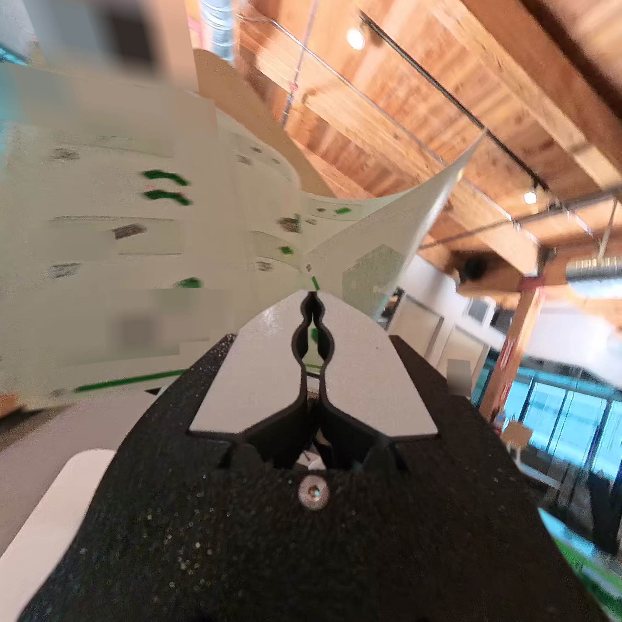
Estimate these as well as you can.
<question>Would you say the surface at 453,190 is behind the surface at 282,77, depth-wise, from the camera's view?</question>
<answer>Yep.</answer>
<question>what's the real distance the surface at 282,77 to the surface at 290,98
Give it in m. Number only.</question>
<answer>0.27</answer>
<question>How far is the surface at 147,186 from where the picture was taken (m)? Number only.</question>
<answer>0.14</answer>
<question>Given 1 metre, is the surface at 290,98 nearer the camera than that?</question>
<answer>Nope.</answer>
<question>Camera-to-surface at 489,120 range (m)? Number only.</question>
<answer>2.40</answer>
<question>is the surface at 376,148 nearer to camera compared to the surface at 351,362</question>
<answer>Nope.</answer>
